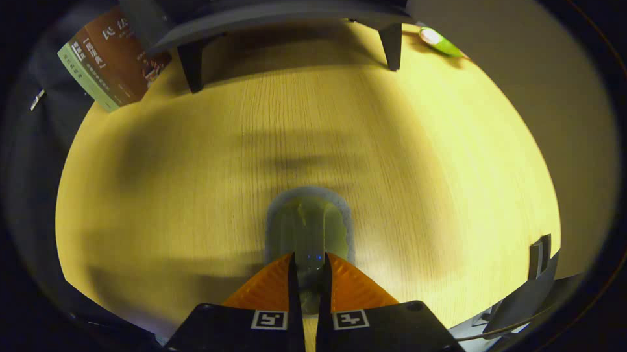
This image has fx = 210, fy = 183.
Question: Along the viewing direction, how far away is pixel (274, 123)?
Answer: 9.3 in

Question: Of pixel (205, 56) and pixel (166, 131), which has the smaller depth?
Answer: pixel (166, 131)

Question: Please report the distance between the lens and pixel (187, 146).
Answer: 9.0 in

